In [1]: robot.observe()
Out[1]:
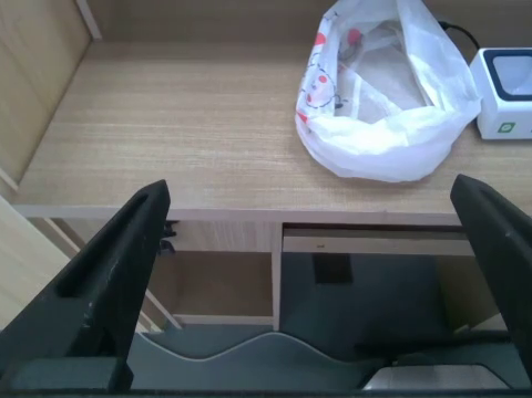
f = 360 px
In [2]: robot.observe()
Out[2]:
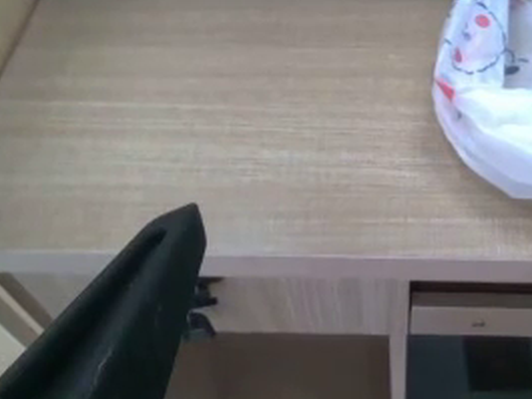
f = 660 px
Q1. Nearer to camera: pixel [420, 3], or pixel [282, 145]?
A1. Pixel [282, 145].

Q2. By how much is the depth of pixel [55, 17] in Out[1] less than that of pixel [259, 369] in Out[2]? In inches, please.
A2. 20.0 inches.

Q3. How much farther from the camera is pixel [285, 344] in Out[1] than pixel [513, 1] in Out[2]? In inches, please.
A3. 19.0 inches.

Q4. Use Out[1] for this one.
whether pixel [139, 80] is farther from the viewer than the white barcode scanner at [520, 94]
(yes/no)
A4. Yes.

